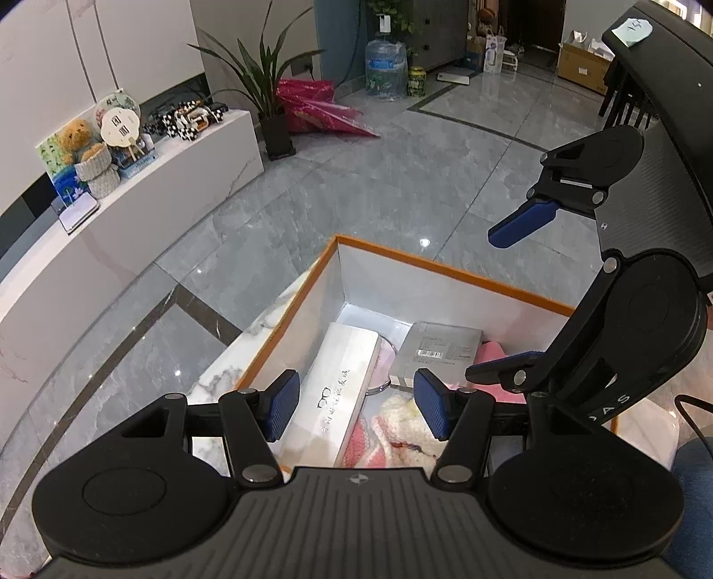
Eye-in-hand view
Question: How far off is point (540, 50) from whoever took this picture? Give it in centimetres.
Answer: about 367.9 cm

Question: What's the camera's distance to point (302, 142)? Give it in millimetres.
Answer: about 1510 mm

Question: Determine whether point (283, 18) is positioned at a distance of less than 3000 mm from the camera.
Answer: yes

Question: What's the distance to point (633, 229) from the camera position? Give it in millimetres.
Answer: about 96 mm

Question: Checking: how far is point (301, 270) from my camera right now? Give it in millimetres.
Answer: about 996 mm

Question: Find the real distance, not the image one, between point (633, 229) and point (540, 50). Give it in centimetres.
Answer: about 607.0 cm

